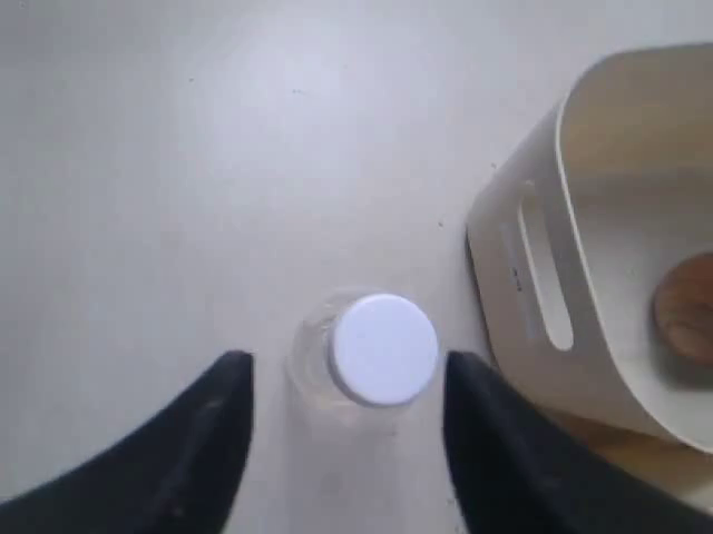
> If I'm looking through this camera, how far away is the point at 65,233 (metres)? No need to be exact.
0.33 m
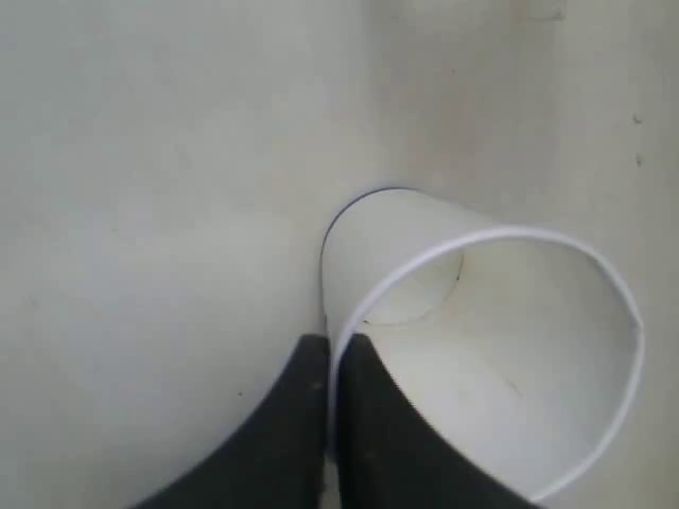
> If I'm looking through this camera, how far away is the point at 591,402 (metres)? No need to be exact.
0.14 m
